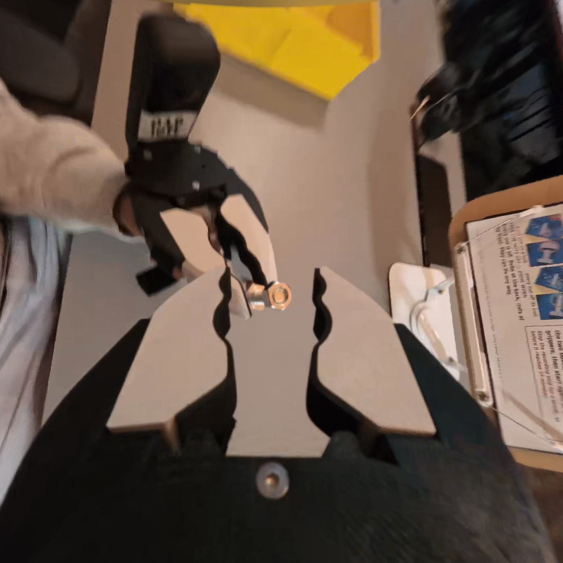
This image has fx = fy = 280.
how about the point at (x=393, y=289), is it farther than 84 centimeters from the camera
no
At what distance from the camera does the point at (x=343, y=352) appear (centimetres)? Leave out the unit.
8.3
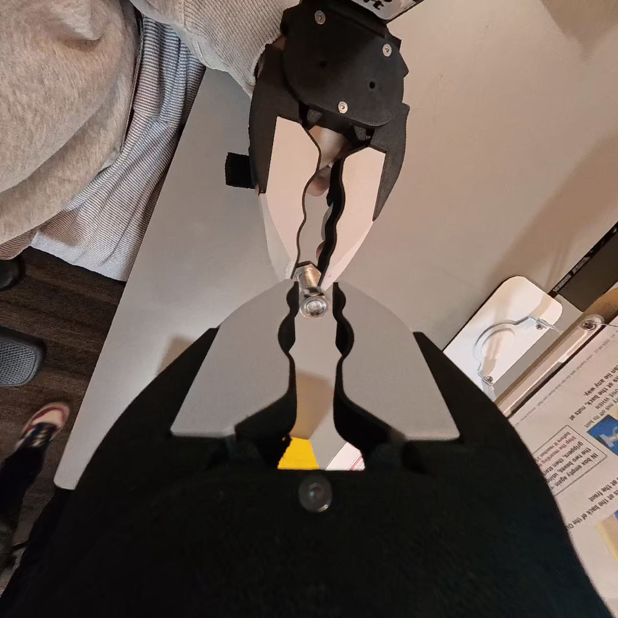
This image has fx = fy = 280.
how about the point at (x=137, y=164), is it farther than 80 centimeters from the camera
no
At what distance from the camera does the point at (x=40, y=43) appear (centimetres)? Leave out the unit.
19.5
